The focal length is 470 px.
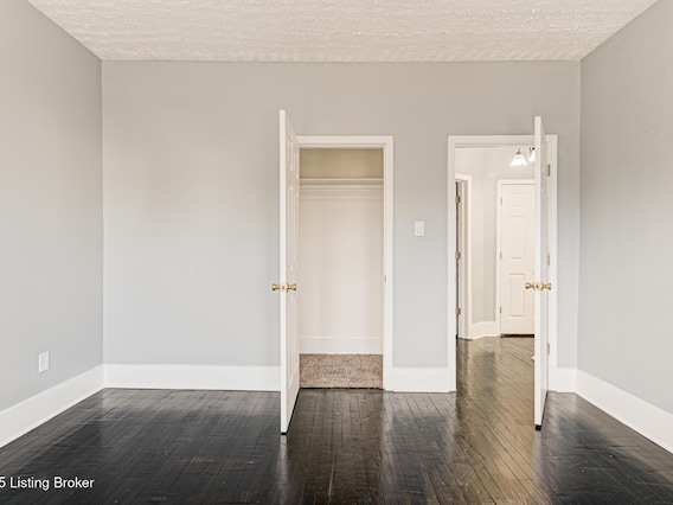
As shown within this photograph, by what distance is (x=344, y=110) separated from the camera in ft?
12.4

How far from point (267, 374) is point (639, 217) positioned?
2891 millimetres

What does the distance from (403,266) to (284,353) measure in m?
1.30

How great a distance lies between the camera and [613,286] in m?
3.25

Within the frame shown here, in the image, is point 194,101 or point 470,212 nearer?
point 194,101

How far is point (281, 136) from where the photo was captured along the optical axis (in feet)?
9.53

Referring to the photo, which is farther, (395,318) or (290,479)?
(395,318)

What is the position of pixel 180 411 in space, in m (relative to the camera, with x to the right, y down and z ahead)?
(-1.09, 1.11, 3.27)

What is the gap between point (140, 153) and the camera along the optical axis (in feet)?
12.4

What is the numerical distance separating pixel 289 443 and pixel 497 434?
1.26m

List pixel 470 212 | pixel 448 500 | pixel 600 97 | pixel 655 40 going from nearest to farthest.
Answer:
pixel 448 500
pixel 655 40
pixel 600 97
pixel 470 212

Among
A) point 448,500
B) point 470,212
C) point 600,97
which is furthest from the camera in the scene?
point 470,212

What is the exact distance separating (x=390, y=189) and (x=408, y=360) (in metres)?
1.39

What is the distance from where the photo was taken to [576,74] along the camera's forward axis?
371 cm

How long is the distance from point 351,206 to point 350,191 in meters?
0.17

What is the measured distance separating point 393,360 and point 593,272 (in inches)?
65.5

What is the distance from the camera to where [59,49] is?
324 centimetres

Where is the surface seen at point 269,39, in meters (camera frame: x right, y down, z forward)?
(-0.49, -1.54, 3.39)

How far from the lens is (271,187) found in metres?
3.77

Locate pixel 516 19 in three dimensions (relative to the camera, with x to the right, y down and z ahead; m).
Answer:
(1.18, -1.53, 3.05)

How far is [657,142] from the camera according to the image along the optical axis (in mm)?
2814

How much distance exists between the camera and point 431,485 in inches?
88.2

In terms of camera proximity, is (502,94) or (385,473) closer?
(385,473)
